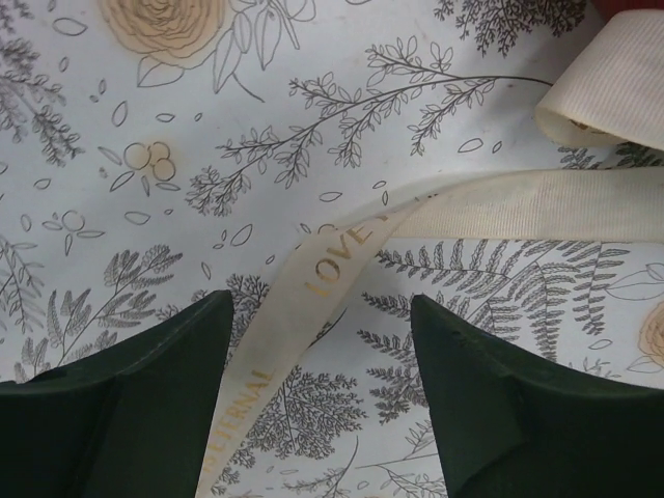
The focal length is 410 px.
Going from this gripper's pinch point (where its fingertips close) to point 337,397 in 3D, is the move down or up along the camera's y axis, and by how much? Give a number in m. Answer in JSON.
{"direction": "down", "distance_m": 0.048}

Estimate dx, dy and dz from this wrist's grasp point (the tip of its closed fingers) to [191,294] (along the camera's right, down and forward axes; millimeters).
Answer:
(-51, -2, 12)

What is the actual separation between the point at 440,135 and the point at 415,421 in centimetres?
13.1

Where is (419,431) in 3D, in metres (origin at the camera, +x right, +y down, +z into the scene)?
(0.046, 0.085, 0.193)

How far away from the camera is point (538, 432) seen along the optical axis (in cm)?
6.3

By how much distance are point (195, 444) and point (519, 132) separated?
141 mm

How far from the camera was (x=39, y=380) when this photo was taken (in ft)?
0.23

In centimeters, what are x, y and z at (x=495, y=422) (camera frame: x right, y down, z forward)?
(3.4, 3.3, 7.9)

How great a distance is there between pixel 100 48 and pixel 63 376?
0.341ft

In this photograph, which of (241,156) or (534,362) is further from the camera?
(241,156)

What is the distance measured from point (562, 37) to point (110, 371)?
154 mm

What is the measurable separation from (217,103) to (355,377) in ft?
0.41

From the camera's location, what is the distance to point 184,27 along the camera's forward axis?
0.12m

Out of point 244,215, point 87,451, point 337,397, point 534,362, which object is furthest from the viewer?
point 337,397

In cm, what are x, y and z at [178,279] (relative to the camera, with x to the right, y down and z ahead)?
(-5.7, 1.0, 15.9)

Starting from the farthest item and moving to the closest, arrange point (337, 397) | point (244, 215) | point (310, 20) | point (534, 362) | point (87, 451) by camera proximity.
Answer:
point (337, 397) > point (244, 215) > point (310, 20) > point (534, 362) > point (87, 451)

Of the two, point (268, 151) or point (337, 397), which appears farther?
point (337, 397)

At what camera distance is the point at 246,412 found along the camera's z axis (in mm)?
186

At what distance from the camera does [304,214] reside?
148 millimetres

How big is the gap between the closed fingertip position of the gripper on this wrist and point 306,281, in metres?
0.01

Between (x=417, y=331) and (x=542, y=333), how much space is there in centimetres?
6.6

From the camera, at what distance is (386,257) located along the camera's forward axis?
0.511 feet

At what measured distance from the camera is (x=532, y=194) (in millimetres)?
144

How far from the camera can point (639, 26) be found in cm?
8.8

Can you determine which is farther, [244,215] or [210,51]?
[244,215]

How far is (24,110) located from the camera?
0.13 metres

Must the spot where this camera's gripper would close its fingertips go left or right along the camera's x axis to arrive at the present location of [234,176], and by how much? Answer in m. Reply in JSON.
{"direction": "left", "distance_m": 0.030}
